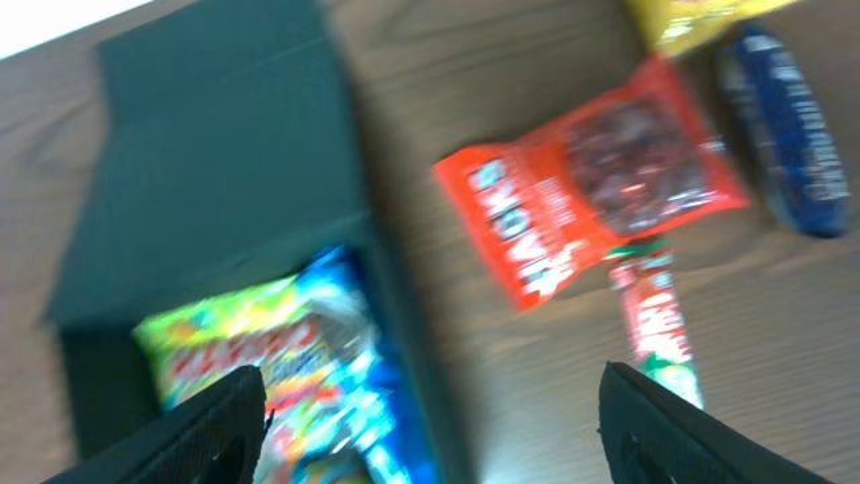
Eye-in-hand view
- A crop window starts centred on the image; to bring it closer to the yellow packet near (679, 22), should it slide right or left?
- right
- Imagine wiping the image blank with a sideways stroke beginning at the left border. Does the box near (229, 186) vanish ahead of the centre point?
- yes
